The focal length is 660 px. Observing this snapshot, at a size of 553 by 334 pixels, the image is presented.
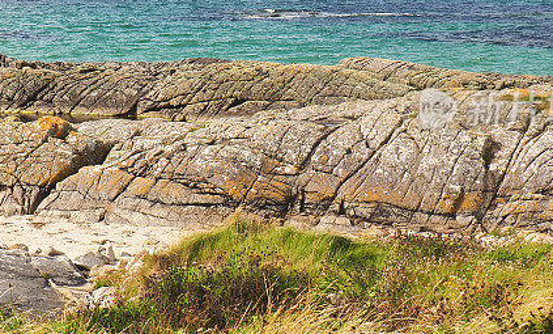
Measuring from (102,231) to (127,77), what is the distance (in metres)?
14.7

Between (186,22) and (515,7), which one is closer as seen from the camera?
(186,22)

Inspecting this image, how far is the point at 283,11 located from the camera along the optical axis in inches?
2343

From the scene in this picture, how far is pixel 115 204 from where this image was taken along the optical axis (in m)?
13.0

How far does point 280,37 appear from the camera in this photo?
43608 millimetres

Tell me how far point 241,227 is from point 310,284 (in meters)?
3.47

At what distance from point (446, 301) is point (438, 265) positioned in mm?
1351

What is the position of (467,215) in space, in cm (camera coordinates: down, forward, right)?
(82, 1237, 331)

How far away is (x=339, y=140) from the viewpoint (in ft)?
43.8

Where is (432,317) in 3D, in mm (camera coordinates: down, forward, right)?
(1396, 6646, 1433)

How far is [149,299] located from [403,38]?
3946cm

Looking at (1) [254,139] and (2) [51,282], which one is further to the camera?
(1) [254,139]

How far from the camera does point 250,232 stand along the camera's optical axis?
1038cm

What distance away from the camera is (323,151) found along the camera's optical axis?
13.2m

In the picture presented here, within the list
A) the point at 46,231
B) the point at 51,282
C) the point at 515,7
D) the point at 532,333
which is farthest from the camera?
the point at 515,7

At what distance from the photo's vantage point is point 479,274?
7.71 m

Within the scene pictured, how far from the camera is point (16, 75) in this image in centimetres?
2579

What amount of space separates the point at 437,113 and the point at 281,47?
2707cm

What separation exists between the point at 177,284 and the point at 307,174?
6.19 m

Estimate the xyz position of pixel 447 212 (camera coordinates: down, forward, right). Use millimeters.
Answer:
(784, 12416, 2992)

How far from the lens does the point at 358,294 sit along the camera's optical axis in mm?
7257

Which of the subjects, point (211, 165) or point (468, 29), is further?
point (468, 29)

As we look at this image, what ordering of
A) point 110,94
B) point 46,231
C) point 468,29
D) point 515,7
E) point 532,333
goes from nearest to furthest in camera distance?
point 532,333, point 46,231, point 110,94, point 468,29, point 515,7
